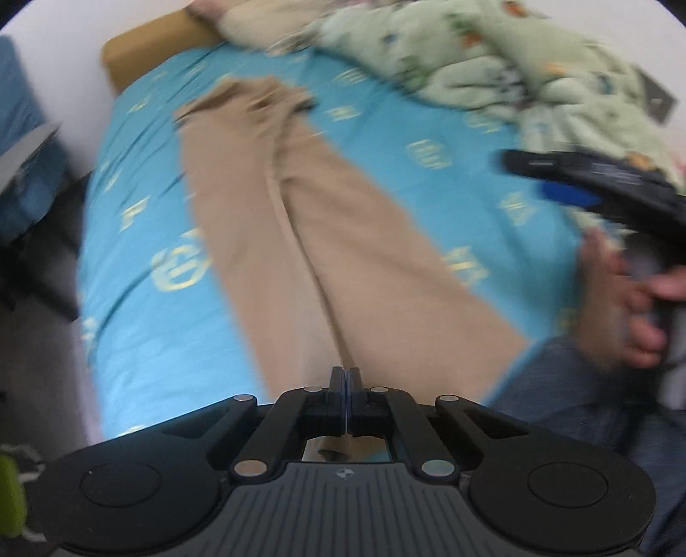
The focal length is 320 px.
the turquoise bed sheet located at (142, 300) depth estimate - 0.332 m
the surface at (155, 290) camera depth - 0.337 m
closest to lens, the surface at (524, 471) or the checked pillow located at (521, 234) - not in frame
